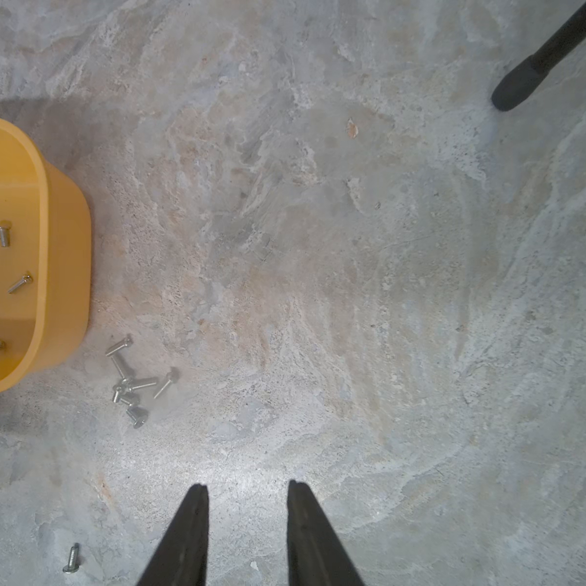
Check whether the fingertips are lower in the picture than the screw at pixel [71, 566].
No.
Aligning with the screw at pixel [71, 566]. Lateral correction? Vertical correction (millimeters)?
Left 145 mm, down 205 mm.
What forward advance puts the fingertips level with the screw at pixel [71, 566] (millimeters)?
88 mm.
